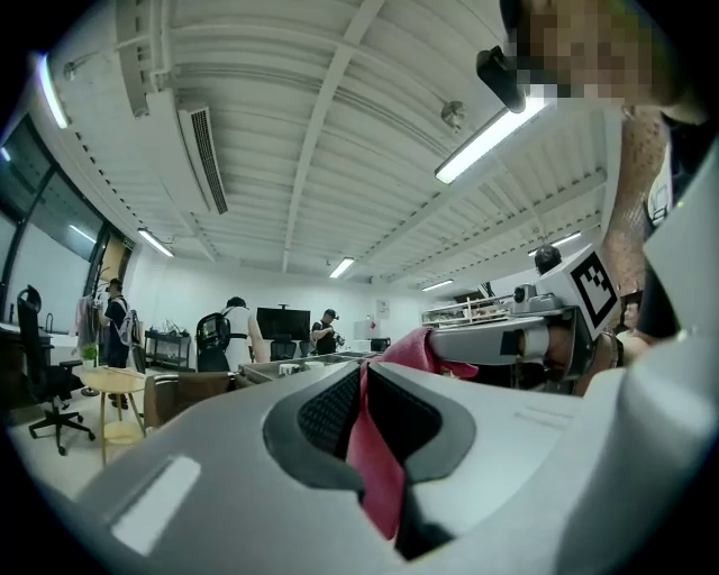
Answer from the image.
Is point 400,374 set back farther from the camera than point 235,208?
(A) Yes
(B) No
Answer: (B) No
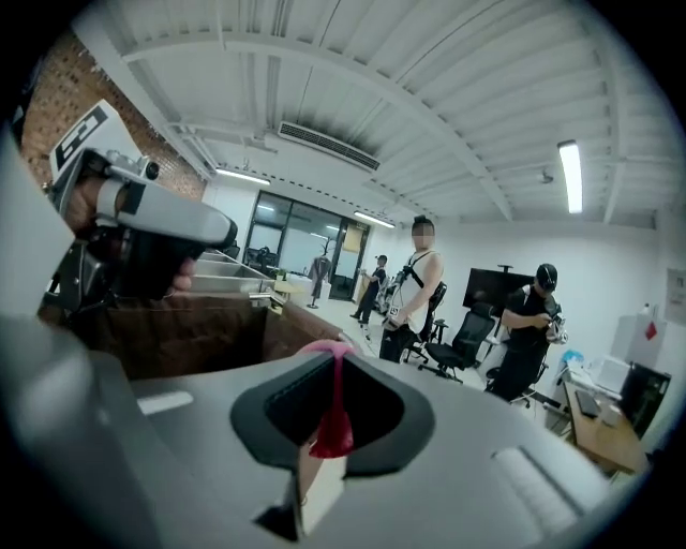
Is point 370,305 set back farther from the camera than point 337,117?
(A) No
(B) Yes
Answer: (B) Yes
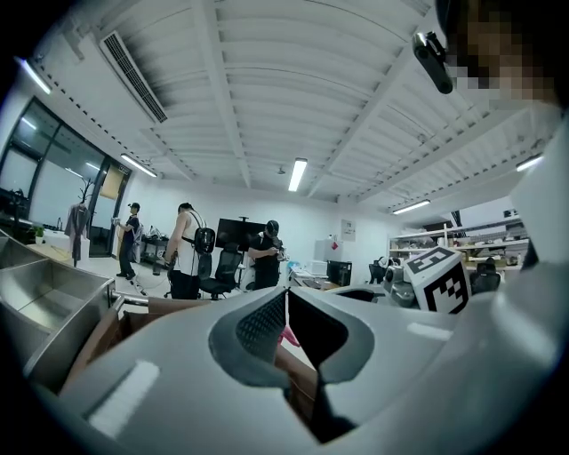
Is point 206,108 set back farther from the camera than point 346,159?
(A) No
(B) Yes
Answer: (A) No
